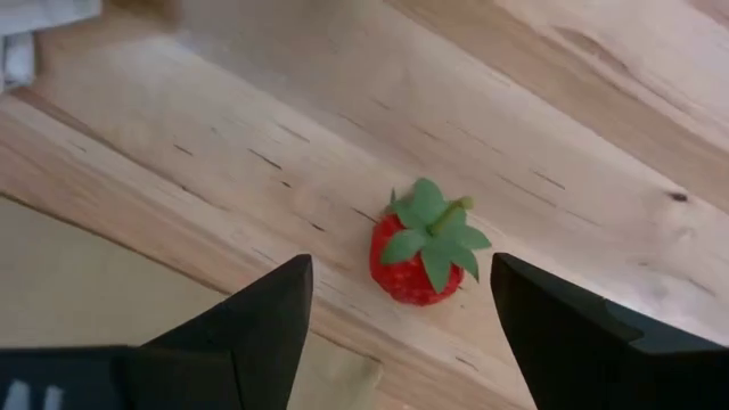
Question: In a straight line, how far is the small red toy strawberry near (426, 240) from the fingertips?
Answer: Around 2.1 cm to the small red toy strawberry near (426, 240).

